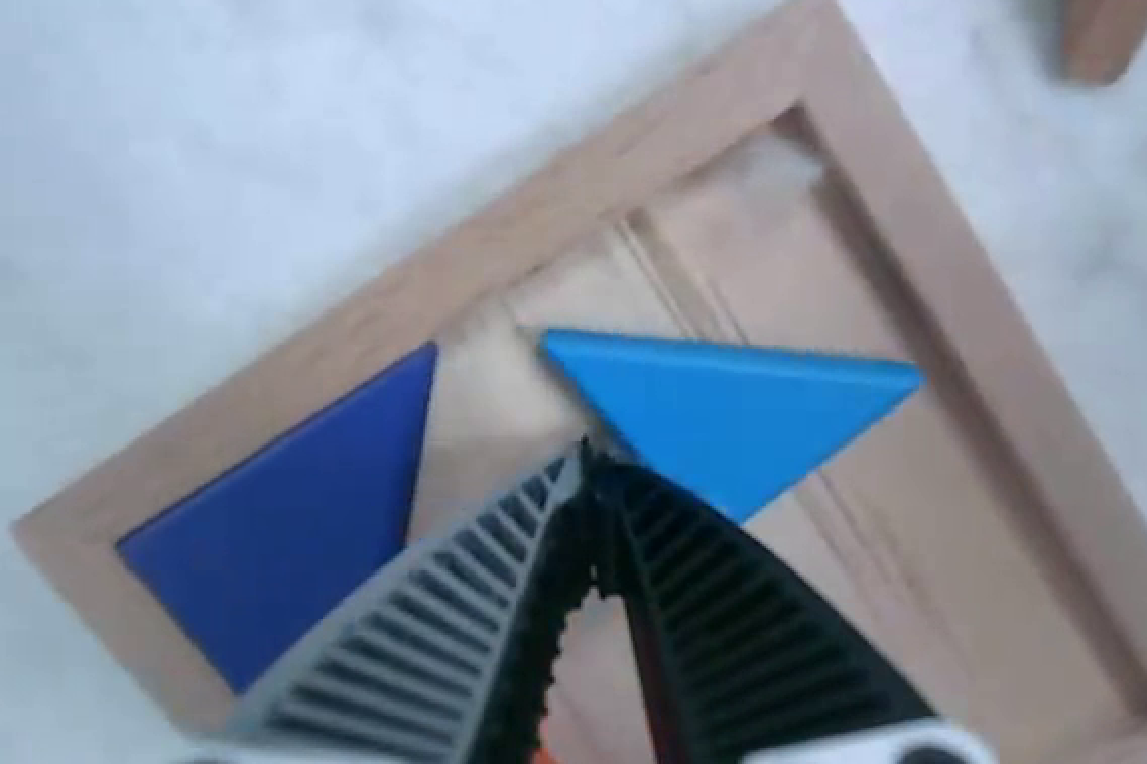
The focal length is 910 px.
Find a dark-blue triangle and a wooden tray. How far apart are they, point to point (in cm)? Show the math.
Dark-blue triangle: at (252, 555), depth ~ 11.3 cm
Wooden tray: at (769, 202), depth ~ 10.7 cm
Gap in the image plane ~ 7.6 cm
Depth gap = 11.3 - 10.7 = 0.6 cm
Distance = sqrt(gap in the image plane**2 + depth gap**2) = sqrt(7.6**2 + 0.6**2) = 7.6 cm
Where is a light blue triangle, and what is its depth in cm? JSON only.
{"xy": [732, 422], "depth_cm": 11.1}
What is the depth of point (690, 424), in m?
0.111
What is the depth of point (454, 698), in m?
0.088
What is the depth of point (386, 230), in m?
0.110
